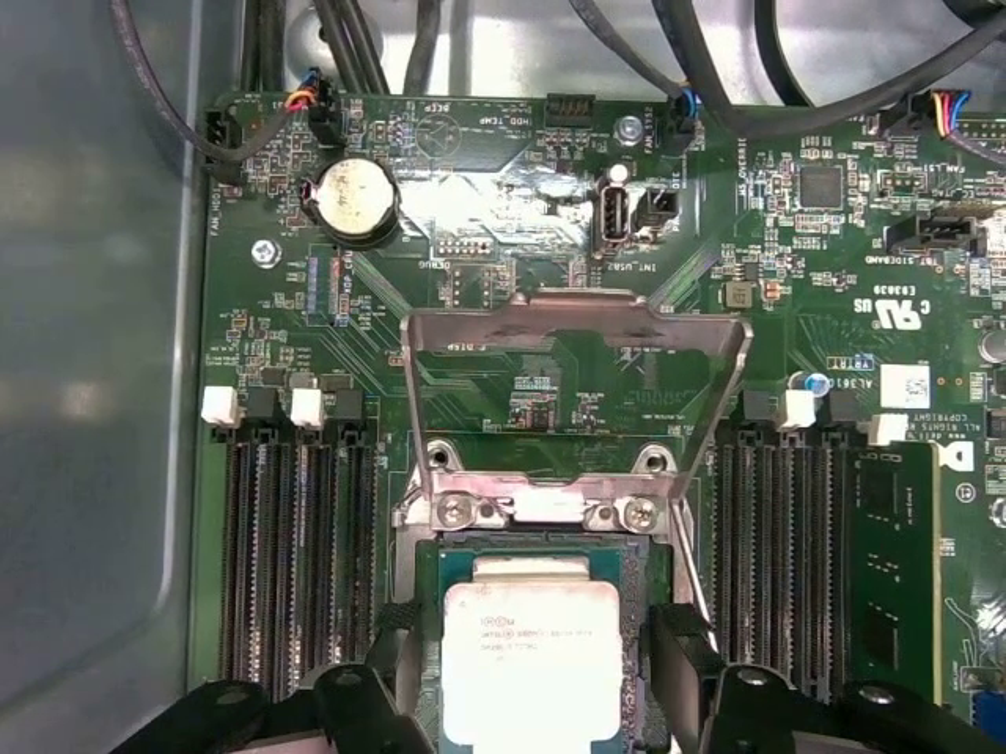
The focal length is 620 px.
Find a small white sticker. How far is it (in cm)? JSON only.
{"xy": [907, 385], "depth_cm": 16.4}
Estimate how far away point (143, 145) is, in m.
0.140
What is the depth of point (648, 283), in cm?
16.5
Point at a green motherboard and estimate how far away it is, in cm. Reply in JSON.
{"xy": [519, 234], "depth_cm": 16.5}
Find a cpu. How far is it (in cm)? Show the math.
Position in the image: (530, 658)
Edges: (440, 654), (623, 654)
Span in the image = 623 - 440 = 183 px
Real span ≈ 4.4 cm
Distance = focal length × real span / span in the image = 620 × 4.4 / 183 = 14.9 cm
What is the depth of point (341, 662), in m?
0.157
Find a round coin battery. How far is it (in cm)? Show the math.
Position in the image: (349, 201)
Edges: (323, 168), (392, 237)
Span in the image = √((392 - 323)² + (237 - 168)²) = 98 px
Real span ≈ 2.4 cm
Distance = focal length × real span / span in the image = 620 × 2.4 / 98 = 15.2 cm
